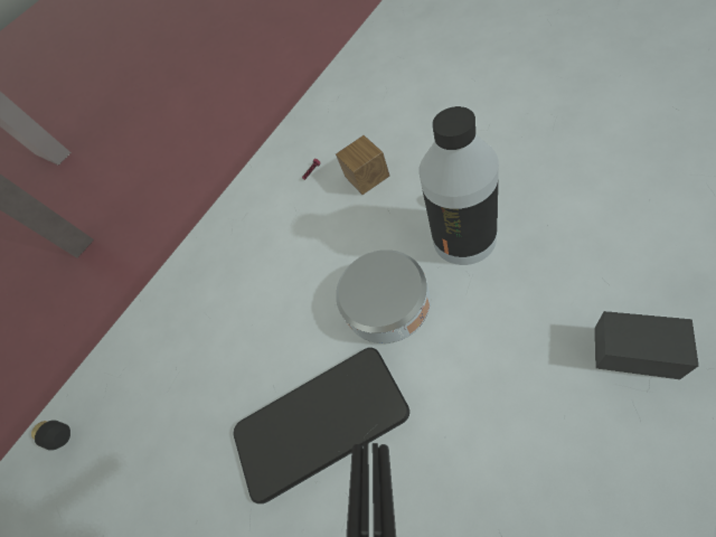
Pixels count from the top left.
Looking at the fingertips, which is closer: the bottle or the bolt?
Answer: bottle
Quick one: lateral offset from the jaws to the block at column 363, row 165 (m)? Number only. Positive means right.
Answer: -0.007
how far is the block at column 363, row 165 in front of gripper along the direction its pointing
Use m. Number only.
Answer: 0.357
